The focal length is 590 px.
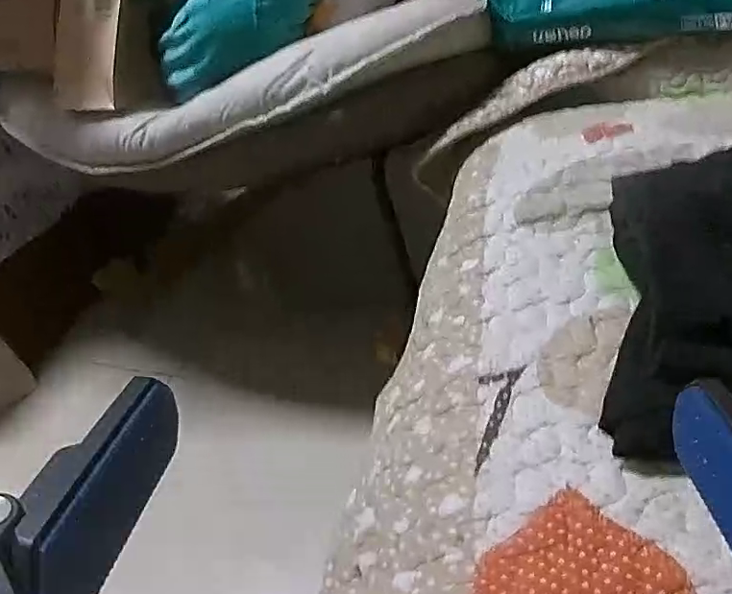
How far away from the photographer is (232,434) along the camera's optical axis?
791 mm

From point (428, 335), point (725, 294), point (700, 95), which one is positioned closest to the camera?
point (725, 294)

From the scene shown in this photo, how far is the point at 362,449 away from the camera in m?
0.725

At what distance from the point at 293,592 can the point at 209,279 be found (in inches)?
26.93

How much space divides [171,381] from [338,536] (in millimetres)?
674

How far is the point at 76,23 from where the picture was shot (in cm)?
64.9

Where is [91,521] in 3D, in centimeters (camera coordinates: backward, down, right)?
(-8.1, 3.6, -4.3)

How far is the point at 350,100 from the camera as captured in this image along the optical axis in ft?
1.787

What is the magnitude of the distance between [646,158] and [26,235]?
3.362 feet

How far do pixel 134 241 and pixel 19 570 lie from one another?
3.913 ft

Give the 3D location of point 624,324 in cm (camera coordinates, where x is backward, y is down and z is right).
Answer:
(-28.8, 1.7, 13.4)

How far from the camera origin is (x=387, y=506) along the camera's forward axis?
0.941 feet

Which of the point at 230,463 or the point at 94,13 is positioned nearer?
the point at 94,13

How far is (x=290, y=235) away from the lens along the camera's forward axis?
1199 mm

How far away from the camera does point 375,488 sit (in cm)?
30.7

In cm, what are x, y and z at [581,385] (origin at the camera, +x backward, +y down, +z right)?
(-26.9, 4.5, 10.2)

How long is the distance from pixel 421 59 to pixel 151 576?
2.153 ft

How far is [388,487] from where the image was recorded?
298mm

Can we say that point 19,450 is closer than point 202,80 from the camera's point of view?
No

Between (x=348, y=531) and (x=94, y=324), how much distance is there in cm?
94.7

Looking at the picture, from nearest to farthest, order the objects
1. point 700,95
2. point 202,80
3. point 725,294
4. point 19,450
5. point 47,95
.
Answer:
point 725,294 → point 700,95 → point 202,80 → point 47,95 → point 19,450

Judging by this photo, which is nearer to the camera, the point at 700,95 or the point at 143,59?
the point at 700,95

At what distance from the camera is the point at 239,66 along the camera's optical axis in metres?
0.599
